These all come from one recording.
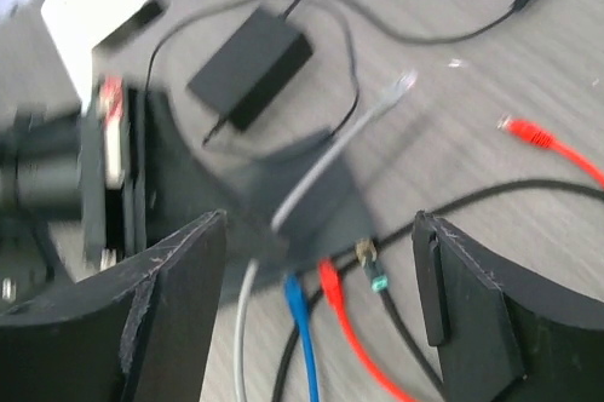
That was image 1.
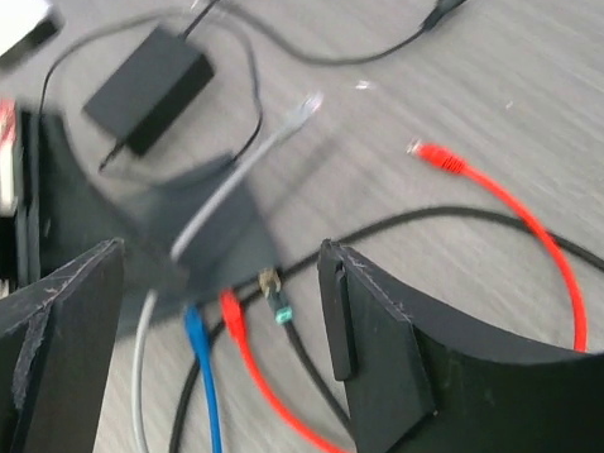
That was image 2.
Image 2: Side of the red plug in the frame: right.
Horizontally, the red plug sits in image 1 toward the right.
